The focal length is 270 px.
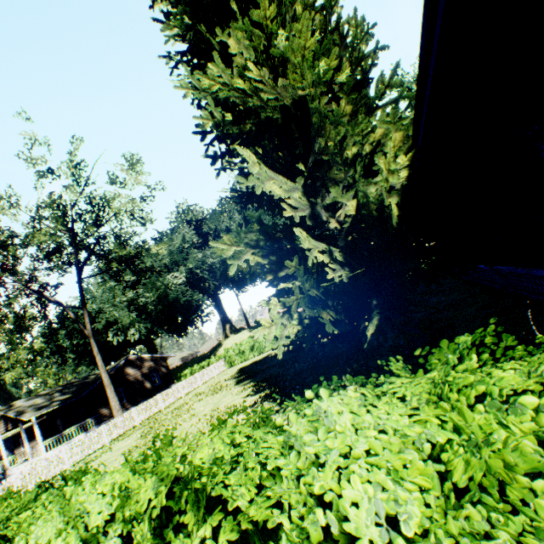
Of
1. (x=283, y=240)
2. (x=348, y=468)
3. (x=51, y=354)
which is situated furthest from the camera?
(x=51, y=354)

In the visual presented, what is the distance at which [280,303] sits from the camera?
7480 mm

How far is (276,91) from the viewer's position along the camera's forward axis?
281 inches

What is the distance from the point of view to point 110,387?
74.3 feet

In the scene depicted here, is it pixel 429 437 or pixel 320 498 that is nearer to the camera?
pixel 429 437

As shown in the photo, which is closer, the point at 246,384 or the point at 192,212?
the point at 246,384

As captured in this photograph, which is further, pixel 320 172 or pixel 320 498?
pixel 320 172

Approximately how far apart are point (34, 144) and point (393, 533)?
2590 cm

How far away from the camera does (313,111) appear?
565 centimetres

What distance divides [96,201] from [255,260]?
20.2 m

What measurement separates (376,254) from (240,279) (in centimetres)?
4866

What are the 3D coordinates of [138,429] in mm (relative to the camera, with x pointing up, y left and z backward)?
(-11277, 9514, -19453)

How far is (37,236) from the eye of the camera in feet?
66.3

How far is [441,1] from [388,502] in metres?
3.46

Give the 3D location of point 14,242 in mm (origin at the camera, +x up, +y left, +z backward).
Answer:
(2176, 19147, -20188)

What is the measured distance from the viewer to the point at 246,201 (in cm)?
1020

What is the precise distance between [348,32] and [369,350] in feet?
36.3

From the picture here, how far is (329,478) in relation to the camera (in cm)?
122

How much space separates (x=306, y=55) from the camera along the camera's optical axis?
23.7 feet

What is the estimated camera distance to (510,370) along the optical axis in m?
1.55

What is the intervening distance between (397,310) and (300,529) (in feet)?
19.5

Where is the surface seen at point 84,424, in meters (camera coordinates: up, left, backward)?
(-16.43, 20.19, -29.30)

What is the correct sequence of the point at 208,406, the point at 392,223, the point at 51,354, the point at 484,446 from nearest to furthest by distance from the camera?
the point at 484,446
the point at 392,223
the point at 208,406
the point at 51,354
